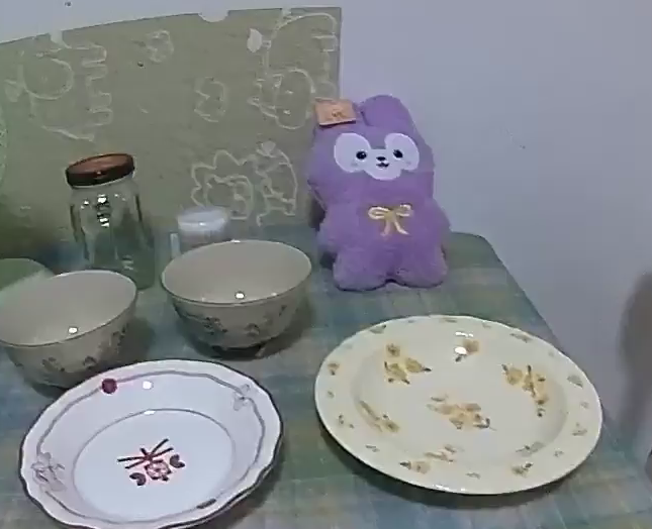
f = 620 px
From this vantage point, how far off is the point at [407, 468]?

The camera is separated from the point at [407, 468] by 35.9 cm.

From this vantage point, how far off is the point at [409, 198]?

The camera is separated from the point at [409, 198] by 64.1 cm.

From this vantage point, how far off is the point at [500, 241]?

The camera is separated from the point at [500, 241] by 81.1 cm.

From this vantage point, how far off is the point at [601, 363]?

The camera is separated from the point at [601, 363] by 91.3 cm.

